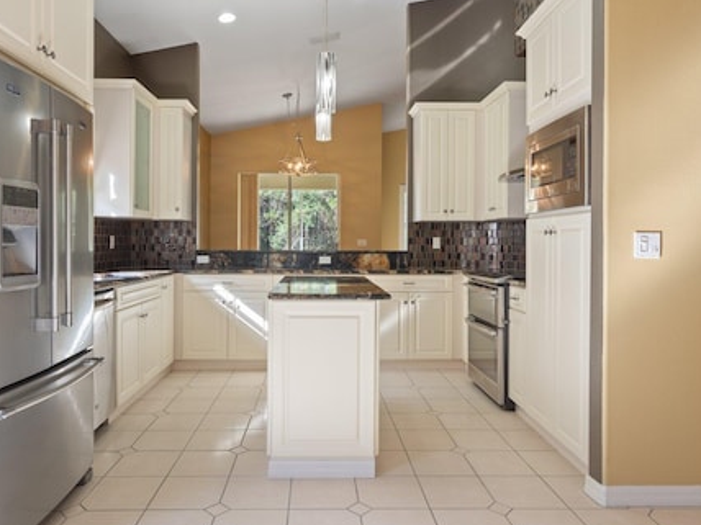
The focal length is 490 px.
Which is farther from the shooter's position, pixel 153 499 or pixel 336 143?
pixel 336 143

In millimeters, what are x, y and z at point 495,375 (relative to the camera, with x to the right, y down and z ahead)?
(1012, 789, 3548)

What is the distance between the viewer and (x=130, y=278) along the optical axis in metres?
3.45

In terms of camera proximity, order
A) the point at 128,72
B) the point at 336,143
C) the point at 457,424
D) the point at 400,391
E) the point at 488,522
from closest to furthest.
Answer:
the point at 488,522 < the point at 457,424 < the point at 400,391 < the point at 128,72 < the point at 336,143

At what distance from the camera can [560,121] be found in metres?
2.56

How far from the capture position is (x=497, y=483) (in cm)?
243

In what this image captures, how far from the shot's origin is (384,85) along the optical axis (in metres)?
7.48

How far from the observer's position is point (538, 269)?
293 cm

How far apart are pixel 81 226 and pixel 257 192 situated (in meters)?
6.70

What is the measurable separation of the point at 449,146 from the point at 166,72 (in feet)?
9.45

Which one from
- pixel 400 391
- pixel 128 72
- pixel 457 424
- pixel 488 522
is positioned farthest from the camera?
pixel 128 72

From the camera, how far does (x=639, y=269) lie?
2187mm

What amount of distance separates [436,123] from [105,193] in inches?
116

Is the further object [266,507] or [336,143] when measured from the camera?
[336,143]

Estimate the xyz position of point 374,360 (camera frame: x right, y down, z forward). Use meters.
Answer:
(0.11, 0.48, 2.43)

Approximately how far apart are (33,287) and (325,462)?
152 centimetres

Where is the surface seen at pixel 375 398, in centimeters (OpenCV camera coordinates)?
(12, 66, 244)

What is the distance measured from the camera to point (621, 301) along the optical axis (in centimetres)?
219

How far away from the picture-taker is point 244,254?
4938mm

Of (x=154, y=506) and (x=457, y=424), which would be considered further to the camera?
(x=457, y=424)

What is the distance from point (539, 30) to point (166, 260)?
3.76m

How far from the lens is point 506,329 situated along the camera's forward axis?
3470 millimetres

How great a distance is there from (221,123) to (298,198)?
1.83 meters
